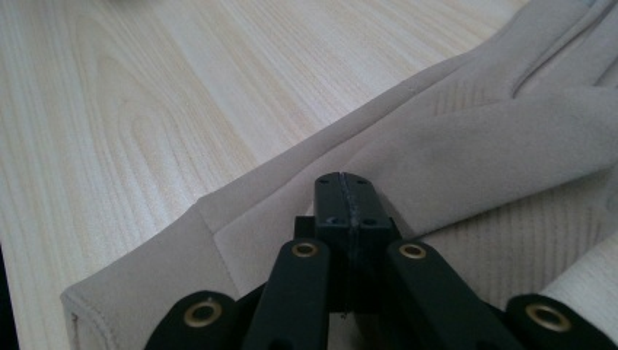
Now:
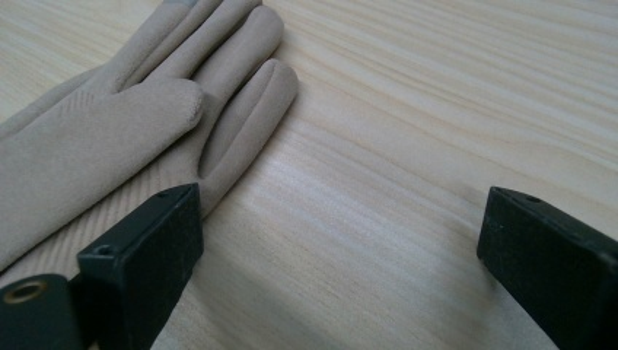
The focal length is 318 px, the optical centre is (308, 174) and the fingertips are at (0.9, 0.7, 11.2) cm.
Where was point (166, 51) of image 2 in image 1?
[554, 53]
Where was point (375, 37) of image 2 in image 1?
out of view
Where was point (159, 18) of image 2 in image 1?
[557, 16]
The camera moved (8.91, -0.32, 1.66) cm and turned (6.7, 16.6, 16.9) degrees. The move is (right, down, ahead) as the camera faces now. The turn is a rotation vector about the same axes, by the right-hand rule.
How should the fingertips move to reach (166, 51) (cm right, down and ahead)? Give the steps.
Same point in image 1: (554, 53)
Lens distortion: small
Corrected for the turn = (554, 53) rotated by (-6.7, -16.6, -16.9) degrees = (395, 65)
Shift in x = 395 − 166 = 229 px
Pixels from centre = 395 − 308 = 87 px
Depth = (focal length × move right − pixels from centre × move ahead) / shift = (318 × 8.91 − 87 × 1.66) / 229 = (2833.38 − 144.42) / 229 = 2688.96 / 229 = 11.7 cm
Right of the camera = (x − centre x) × depth / focal length = (166 − 308) × 11.7 / 318 = -5.2 cm
Down from the camera = (y − centre y) × depth / focal length = (51 − 174) × 11.7 / 318 = -4.5 cm
From the fingertips = (right, down, depth) − fingertips = (-5.2, -4.5, 11.7) − (0.9, 0.7, 11.2) = (-6.1, -5.2, 0.5) cm
Between the fingers? no
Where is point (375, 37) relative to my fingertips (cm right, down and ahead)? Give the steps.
Same point in image 1: out of view, so can't triangulate
Depth ≈ 14.9 cm
Right of the camera = (x − centre x) × depth / focal length = (375 − 308) × 14.9 / 318 = 3.1 cm
Down from the camera = (y − centre y) × depth / focal length = (37 − 174) × 14.9 / 318 = -6.4 cm
From the fingertips = (right, down, depth) − fingertips = (3.1, -6.4, 14.9) − (0.9, 0.7, 11.2) = (2.2, -7.1, 3.7) cm
Between the fingers? no
